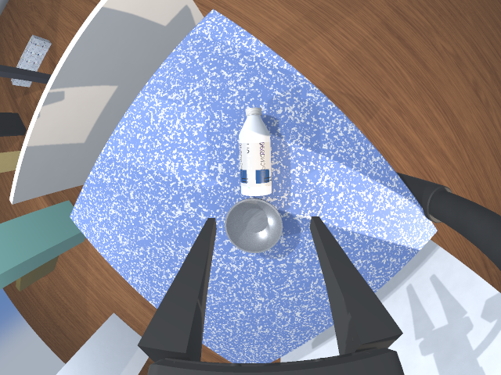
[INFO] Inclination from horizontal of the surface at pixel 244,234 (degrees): 39
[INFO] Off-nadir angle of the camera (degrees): 12
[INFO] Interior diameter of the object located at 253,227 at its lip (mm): 108
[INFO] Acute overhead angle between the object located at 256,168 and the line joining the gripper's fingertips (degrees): 89
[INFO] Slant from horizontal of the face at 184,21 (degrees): 90
